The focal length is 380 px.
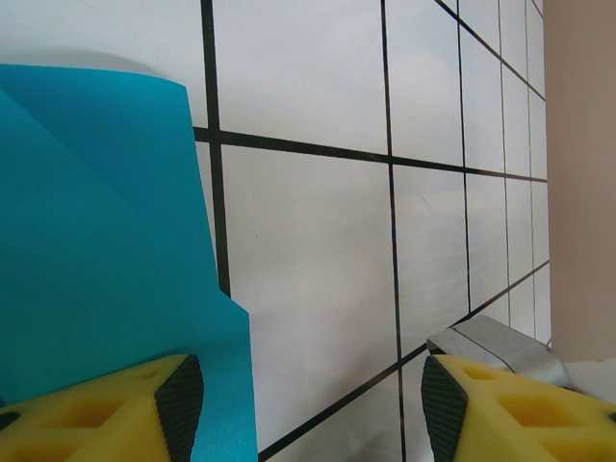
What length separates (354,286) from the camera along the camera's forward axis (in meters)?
0.16

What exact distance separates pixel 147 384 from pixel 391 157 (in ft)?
0.48

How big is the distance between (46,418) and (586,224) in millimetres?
604

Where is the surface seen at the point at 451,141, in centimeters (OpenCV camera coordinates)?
(9.2, -5.9, 24.0)

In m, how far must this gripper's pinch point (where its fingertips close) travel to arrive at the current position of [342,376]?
0.07

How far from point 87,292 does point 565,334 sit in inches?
24.33

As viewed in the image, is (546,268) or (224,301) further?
(546,268)

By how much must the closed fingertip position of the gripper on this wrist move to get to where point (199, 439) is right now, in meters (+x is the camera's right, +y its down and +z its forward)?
(-0.030, 0.020, 0.006)

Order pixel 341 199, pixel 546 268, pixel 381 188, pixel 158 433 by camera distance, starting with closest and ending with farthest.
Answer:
pixel 158 433, pixel 341 199, pixel 381 188, pixel 546 268

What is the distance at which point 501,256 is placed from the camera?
1.056 ft

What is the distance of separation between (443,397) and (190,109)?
0.306 ft

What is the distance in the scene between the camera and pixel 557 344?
534mm

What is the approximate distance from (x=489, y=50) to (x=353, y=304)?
0.26m

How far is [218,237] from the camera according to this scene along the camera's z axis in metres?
0.11

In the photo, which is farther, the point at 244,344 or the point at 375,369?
the point at 375,369

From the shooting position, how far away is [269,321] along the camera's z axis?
0.12 m

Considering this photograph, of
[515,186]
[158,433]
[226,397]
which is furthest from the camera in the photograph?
[515,186]

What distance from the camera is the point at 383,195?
0.18m

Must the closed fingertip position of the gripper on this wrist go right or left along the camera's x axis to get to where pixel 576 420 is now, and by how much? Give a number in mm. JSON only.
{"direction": "right", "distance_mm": 43}

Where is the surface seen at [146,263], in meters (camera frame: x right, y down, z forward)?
(-0.038, 0.007, 0.090)

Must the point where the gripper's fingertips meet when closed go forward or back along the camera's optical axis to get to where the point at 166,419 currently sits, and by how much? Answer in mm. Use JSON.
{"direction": "back", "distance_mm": 19}

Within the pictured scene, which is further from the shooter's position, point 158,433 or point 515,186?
point 515,186

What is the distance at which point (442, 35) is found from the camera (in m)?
0.23

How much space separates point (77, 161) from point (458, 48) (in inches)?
9.95

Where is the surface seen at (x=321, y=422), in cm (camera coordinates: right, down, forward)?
(0.6, 7.1, 14.3)

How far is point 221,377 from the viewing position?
10.6 cm

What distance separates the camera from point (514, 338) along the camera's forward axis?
114 mm
